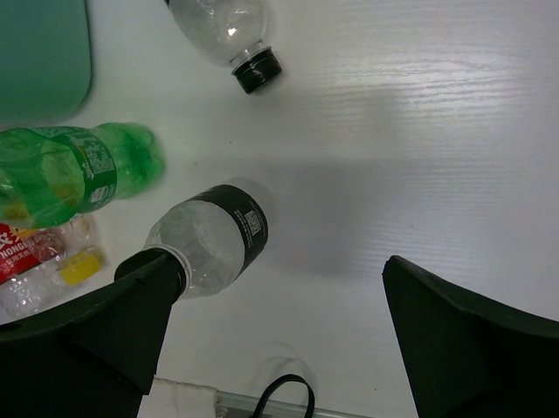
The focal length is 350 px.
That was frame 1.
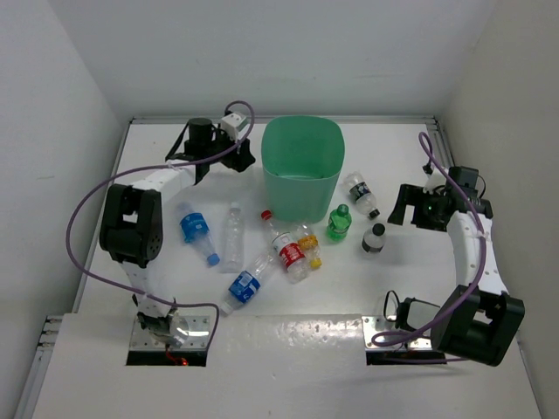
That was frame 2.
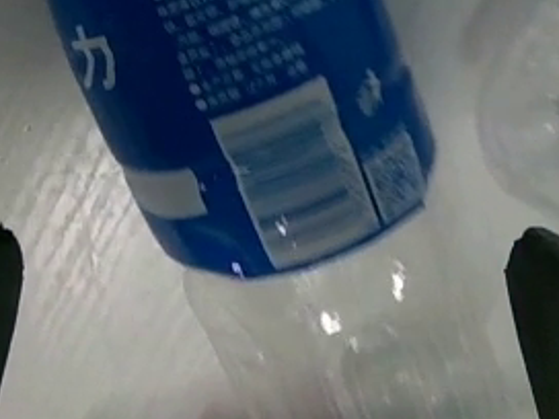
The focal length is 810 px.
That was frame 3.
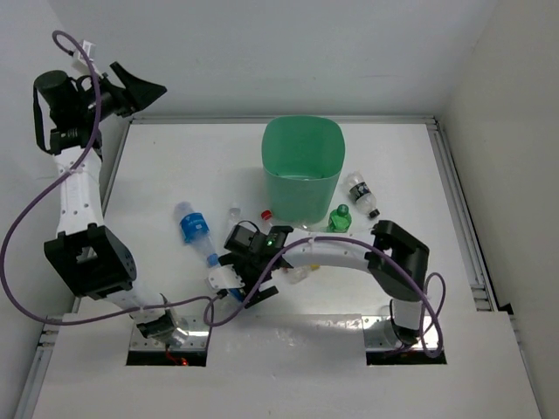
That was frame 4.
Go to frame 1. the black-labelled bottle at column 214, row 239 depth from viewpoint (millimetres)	194
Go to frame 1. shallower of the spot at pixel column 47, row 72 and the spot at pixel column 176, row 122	spot at pixel column 47, row 72
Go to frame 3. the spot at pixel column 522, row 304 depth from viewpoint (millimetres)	145
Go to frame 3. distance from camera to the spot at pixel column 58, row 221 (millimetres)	213
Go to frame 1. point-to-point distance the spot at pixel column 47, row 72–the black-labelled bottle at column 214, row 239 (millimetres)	168
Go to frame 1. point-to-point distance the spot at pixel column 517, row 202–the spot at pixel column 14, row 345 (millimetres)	273
